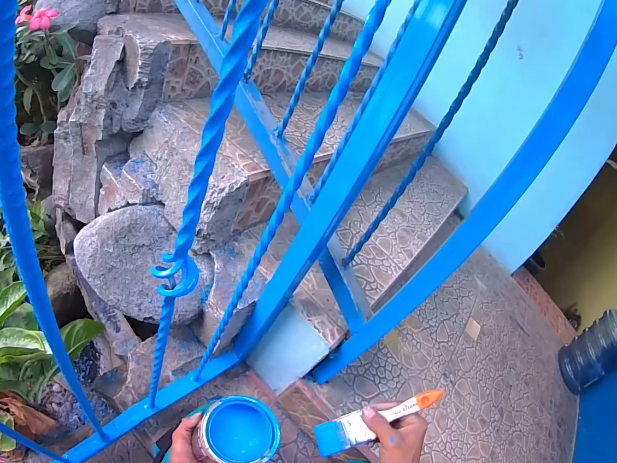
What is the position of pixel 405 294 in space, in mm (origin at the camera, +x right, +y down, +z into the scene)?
(152, 94, 498)

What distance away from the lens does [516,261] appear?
156.9 cm

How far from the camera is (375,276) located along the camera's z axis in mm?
794

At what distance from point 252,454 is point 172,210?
0.467 meters

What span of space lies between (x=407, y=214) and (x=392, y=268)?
0.322 metres

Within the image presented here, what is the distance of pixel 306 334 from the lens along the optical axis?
0.625m

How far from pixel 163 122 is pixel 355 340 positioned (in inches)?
23.18

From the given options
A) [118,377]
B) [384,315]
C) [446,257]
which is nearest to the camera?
[446,257]

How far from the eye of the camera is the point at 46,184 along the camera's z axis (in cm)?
92.7

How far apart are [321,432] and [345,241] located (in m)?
0.499

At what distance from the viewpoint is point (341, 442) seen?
0.411 m

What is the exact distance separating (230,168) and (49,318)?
455mm

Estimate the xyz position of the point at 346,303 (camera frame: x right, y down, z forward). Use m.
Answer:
(0.069, 0.126, 0.586)

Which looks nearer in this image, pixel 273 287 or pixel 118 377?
pixel 273 287

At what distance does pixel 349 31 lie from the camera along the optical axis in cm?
160.0

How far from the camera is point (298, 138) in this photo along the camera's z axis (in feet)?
2.598

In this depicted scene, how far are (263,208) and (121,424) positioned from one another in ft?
1.837

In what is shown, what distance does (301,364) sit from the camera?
670mm

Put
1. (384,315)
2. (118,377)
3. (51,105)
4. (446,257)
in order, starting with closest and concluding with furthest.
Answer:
(446,257)
(384,315)
(118,377)
(51,105)

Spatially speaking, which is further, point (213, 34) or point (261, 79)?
point (261, 79)

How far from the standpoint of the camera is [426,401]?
0.394 meters

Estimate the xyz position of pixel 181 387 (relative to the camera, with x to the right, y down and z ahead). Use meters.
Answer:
(-0.264, 0.337, 0.628)
